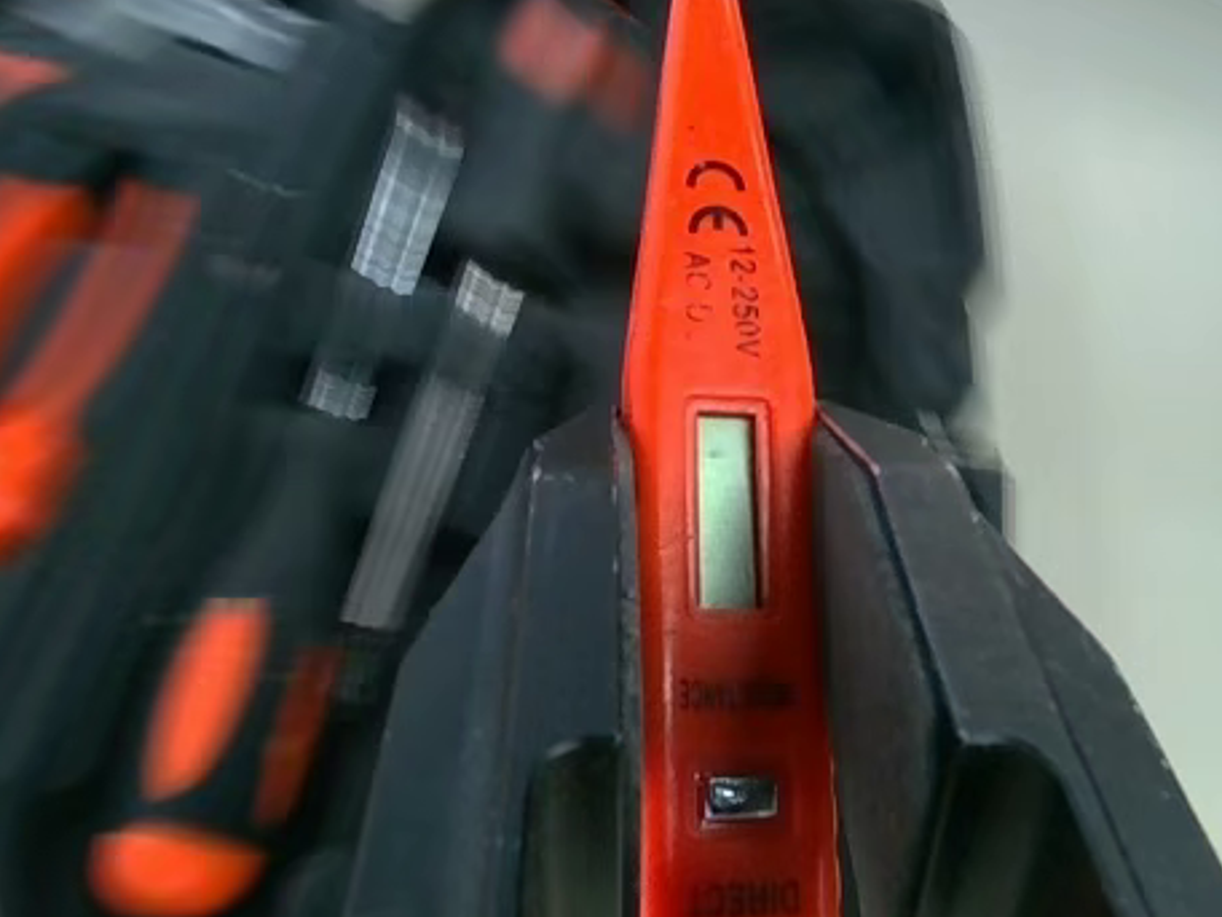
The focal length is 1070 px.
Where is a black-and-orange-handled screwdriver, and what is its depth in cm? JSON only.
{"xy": [740, 824], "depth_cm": 8.3}
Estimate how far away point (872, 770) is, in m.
0.072
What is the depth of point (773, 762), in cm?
8.4
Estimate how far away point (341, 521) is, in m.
0.187
